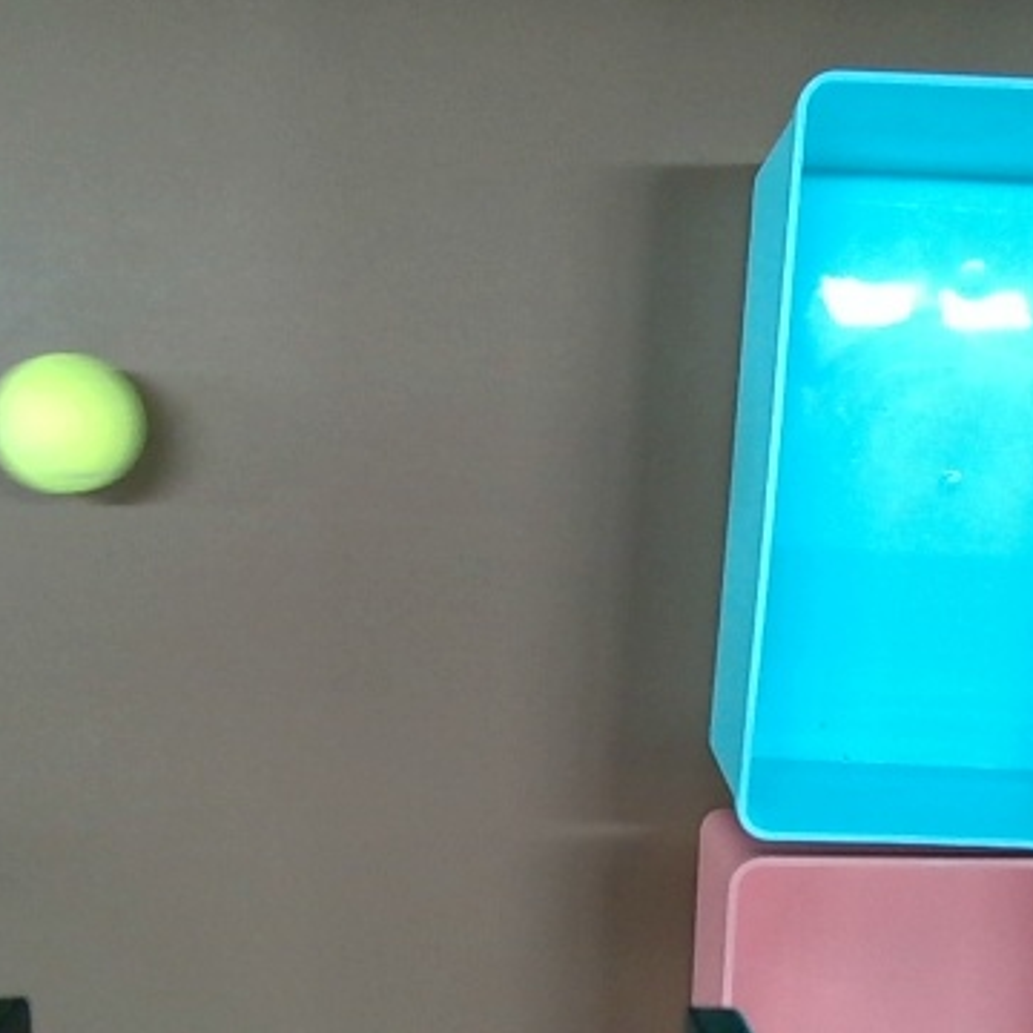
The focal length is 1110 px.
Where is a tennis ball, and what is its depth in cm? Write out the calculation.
Location: (64, 423)
Edge pixels: (67, 354), (67, 494)
Size in the image = 494 − 354 = 140 px
Actual size ≈ 6.6 cm
Distance = focal length × actual size ÷ size in the image = 1110 × 6.6 ÷ 140 = 52.3 cm
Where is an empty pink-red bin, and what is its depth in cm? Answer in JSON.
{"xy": [979, 1025], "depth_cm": 60.2}
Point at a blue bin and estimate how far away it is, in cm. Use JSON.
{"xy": [1008, 538], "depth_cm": 56.5}
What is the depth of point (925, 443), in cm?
55.9
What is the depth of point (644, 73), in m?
0.535
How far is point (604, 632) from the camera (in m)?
0.575
